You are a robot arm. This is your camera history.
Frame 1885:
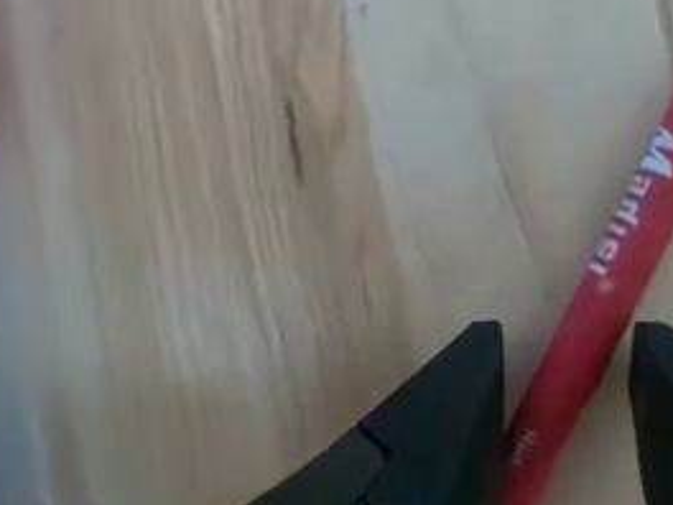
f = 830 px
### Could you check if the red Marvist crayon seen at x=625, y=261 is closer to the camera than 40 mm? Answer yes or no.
No.

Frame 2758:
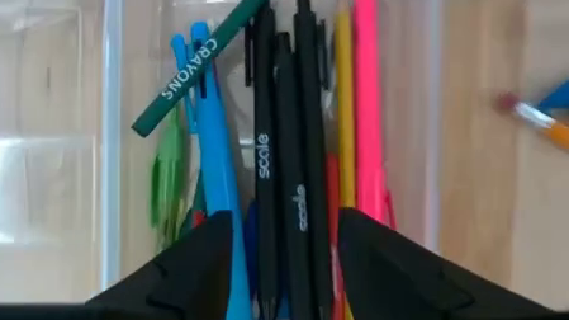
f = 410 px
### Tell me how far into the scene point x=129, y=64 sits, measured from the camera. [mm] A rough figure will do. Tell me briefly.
Somewhere near 194 mm.

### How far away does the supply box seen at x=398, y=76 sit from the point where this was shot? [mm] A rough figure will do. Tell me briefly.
The supply box seen at x=398, y=76 sits about 185 mm away.

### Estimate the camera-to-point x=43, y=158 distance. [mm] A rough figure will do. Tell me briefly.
It's 199 mm away.

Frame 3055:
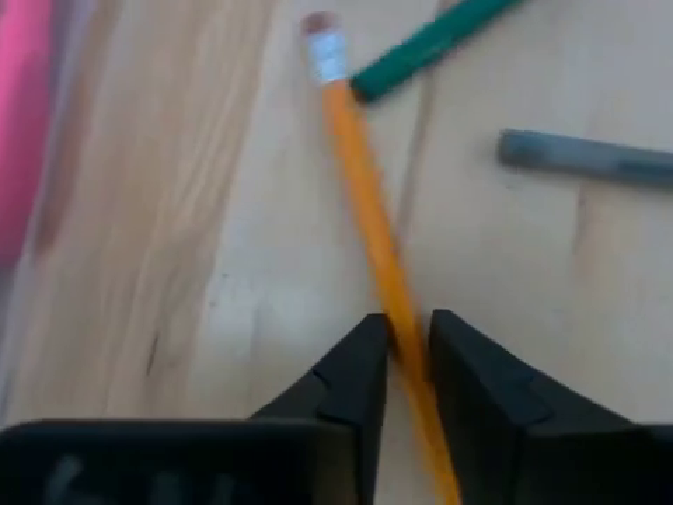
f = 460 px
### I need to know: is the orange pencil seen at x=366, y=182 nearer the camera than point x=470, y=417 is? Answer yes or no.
No.

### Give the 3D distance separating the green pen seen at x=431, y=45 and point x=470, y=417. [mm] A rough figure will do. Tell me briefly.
Best guess: 77 mm.

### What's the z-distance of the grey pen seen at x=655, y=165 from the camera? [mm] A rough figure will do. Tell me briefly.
93 mm, roughly.

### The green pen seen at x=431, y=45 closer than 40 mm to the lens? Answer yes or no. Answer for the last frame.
No.

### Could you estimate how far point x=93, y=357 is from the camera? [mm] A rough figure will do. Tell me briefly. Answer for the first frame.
104 mm.

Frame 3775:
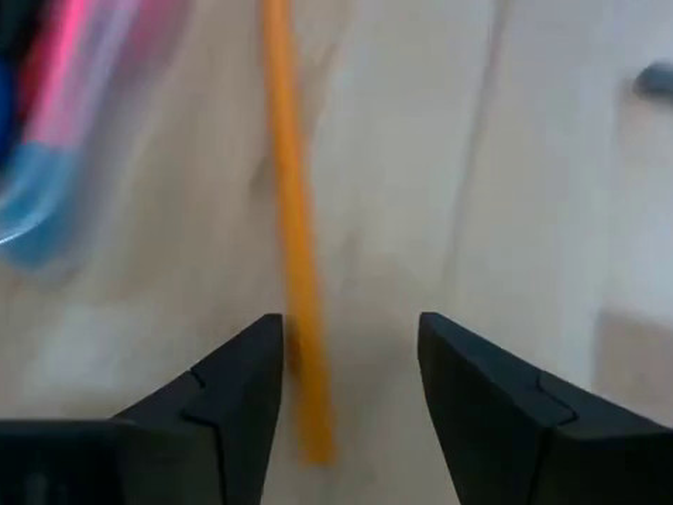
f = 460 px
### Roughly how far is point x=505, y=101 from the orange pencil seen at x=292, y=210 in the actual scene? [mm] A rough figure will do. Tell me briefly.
63 mm or so.

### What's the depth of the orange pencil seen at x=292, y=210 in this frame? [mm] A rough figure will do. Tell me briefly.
Around 107 mm.

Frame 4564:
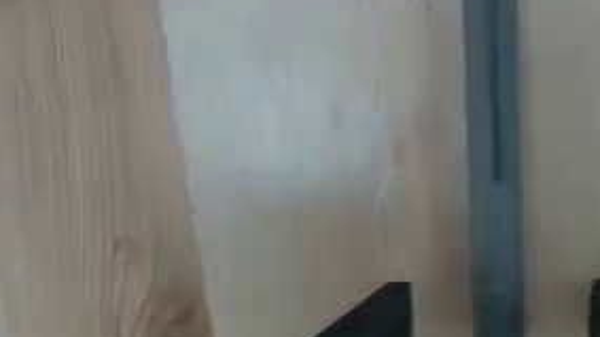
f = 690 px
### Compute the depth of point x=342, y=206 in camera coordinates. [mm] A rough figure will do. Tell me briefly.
The depth is 113 mm.

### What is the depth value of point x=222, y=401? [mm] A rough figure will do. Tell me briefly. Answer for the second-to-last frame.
Roughly 64 mm.

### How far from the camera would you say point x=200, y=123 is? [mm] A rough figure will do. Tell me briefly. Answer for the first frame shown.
101 mm or so.

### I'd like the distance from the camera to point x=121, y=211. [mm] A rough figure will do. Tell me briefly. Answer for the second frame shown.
Close to 197 mm.

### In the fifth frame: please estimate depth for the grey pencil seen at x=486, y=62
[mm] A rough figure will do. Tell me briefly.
It's 103 mm away.

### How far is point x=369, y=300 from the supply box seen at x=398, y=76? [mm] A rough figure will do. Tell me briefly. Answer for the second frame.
Straight line: 123 mm.

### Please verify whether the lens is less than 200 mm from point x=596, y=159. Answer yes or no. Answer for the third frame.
Yes.

